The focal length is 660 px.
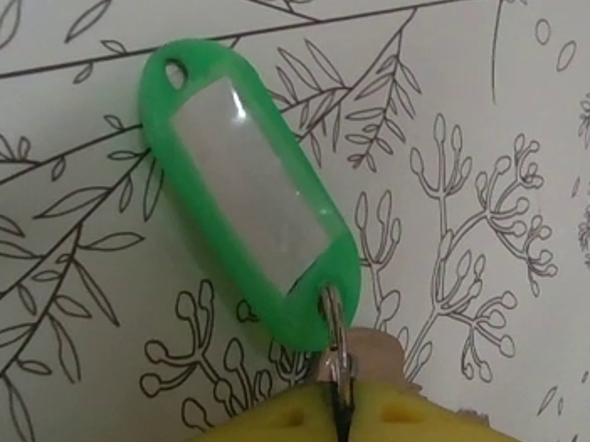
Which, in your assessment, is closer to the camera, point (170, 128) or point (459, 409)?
point (170, 128)

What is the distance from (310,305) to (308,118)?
0.029m

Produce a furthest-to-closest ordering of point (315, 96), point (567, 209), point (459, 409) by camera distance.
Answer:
1. point (567, 209)
2. point (459, 409)
3. point (315, 96)

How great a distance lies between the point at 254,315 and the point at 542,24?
0.319 feet

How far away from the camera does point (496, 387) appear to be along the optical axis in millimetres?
134

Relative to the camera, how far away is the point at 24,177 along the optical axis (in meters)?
0.075

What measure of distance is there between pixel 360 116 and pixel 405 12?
0.023m

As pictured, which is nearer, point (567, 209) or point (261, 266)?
point (261, 266)

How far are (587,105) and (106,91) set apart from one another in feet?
0.405

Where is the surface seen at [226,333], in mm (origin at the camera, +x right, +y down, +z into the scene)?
(-9, 15, 93)

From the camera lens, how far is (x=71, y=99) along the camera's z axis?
7.8 cm

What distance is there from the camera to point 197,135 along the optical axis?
8.3 cm

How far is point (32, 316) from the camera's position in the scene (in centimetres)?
7.7

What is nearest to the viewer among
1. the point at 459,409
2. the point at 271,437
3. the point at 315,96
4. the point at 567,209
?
the point at 271,437

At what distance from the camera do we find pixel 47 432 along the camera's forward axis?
78 mm

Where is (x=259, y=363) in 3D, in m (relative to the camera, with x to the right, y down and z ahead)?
(-0.005, 0.020, 0.097)

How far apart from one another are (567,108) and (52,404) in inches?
4.99

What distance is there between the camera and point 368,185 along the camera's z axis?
110mm

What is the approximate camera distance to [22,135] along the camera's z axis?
0.075 metres

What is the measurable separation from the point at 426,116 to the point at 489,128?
2.0 cm

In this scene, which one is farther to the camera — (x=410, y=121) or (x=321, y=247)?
(x=410, y=121)

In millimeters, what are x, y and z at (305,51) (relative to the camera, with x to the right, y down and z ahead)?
(2, -26, 100)

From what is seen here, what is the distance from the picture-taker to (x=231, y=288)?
0.094m
